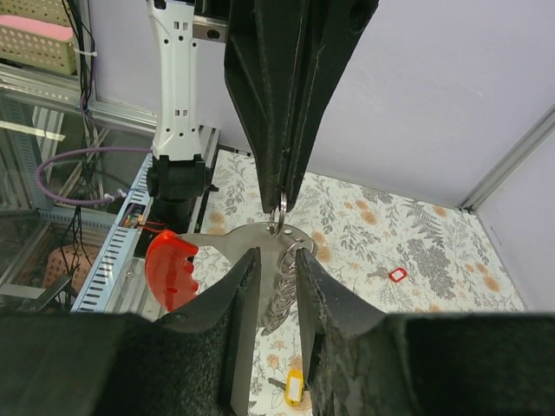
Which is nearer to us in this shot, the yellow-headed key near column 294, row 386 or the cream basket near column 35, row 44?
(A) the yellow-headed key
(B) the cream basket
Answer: (A) the yellow-headed key
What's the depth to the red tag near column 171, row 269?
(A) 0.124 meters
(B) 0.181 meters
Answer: (B) 0.181 meters
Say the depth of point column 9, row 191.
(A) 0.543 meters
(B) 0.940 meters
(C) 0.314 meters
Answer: (A) 0.543 meters
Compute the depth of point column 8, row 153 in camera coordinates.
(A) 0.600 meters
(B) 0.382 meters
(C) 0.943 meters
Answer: (A) 0.600 meters
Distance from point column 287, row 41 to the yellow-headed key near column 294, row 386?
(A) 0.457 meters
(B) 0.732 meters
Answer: (A) 0.457 meters
